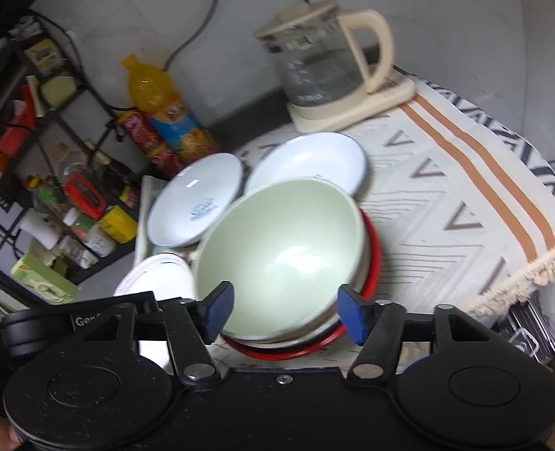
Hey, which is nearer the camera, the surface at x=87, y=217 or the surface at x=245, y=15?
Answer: The surface at x=245, y=15
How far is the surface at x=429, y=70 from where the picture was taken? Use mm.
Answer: 591 mm
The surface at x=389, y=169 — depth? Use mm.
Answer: 361 mm
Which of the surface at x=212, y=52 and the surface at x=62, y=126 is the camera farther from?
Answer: The surface at x=212, y=52
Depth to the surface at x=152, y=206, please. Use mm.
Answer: 531 mm
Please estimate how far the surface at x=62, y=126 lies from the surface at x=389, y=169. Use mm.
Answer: 532 mm
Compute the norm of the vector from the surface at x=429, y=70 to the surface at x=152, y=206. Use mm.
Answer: 741 mm
